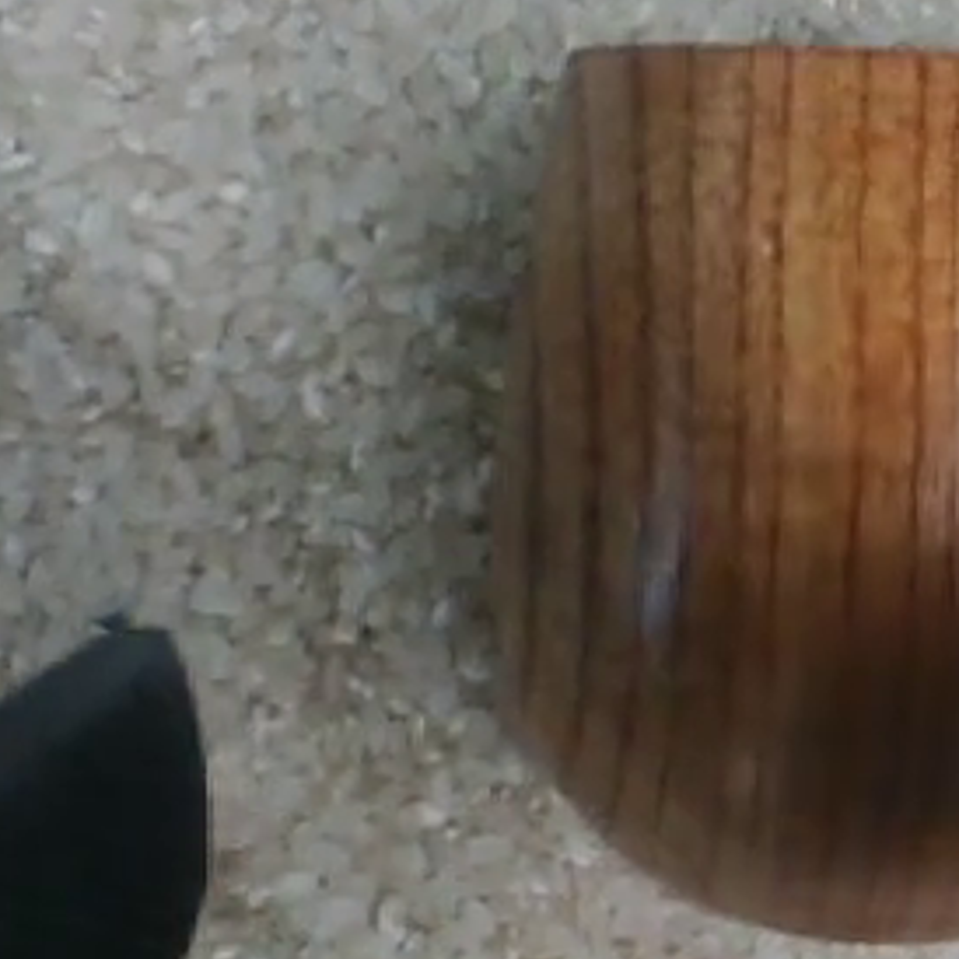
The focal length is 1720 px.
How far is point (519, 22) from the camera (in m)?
0.21
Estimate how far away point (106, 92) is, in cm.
20.3
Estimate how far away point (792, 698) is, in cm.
14.4
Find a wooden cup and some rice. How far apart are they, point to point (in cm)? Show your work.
Wooden cup: at (883, 463), depth: about 14.0 cm
Rice: at (127, 264), depth: about 19.5 cm
Difference in the image plane: about 8.3 cm
Depth difference = 19.5 - 14.0 = 5.5 cm
Total distance = sqrt(difference in the image plane^2 + depth difference^2) = sqrt(8.3^2 + 5.5^2) = 10.0 cm
